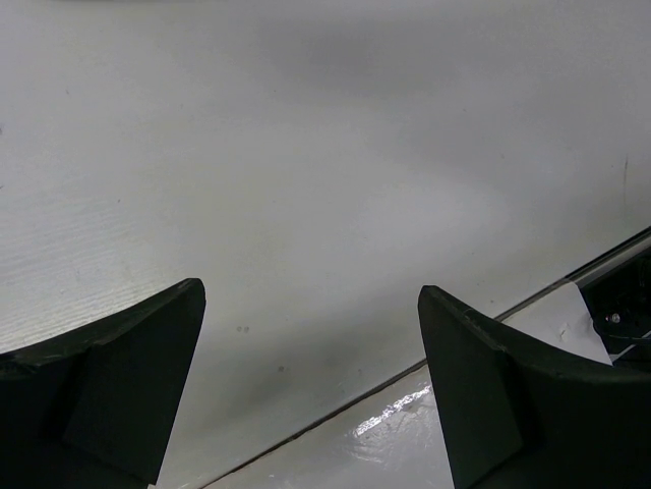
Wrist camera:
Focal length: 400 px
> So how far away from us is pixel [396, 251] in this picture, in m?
~0.341 metres
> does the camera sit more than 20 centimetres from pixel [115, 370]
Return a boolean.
false
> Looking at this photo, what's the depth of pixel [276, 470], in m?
~0.270 metres
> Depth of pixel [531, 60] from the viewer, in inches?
~18.0 inches
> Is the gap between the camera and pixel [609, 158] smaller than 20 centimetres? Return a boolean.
false
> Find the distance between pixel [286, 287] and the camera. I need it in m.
~0.303 metres
